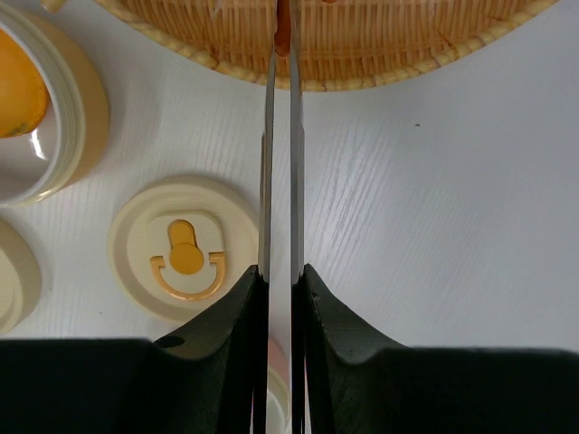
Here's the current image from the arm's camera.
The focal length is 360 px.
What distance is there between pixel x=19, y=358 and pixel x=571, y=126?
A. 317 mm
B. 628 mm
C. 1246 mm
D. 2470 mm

A.

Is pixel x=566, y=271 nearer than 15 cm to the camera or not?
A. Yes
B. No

B.

